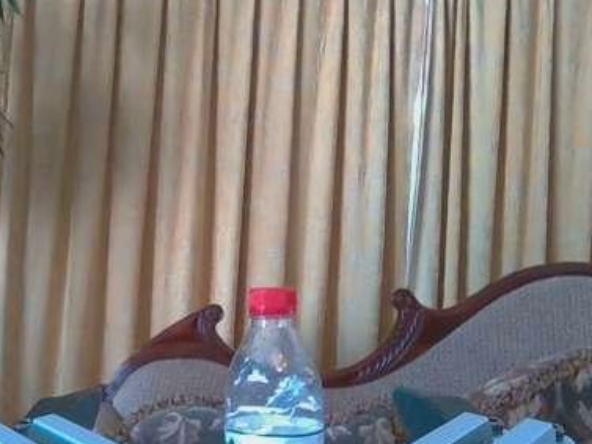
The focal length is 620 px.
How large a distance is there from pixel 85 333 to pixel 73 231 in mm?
401

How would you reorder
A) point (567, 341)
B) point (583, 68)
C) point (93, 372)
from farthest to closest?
point (583, 68)
point (93, 372)
point (567, 341)

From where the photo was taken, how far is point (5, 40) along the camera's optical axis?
91.63 inches

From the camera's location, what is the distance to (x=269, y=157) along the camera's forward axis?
2381mm

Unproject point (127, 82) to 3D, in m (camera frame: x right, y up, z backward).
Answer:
(-0.650, 0.542, -2.366)

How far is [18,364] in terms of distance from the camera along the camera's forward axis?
2.247m

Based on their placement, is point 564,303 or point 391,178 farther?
point 391,178

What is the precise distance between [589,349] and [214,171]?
139.4 centimetres

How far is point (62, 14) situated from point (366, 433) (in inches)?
74.86

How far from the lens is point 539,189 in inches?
98.42

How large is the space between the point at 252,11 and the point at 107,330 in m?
1.351

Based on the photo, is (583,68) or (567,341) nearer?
(567,341)

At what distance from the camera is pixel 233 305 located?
2.324m

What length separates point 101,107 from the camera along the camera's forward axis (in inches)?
92.50

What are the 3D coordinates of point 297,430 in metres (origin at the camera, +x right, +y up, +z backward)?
(0.001, -0.129, -0.379)

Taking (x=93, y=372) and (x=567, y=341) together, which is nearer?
(x=567, y=341)

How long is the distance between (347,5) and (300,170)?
2.160 ft

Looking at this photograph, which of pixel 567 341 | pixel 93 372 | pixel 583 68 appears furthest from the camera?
pixel 583 68

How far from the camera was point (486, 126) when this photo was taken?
2.495m

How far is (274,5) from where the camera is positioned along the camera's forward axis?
95.89 inches

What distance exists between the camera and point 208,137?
238.6cm

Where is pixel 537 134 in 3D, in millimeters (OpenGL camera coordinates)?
(917, 333, -2516)

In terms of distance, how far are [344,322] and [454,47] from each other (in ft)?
3.724
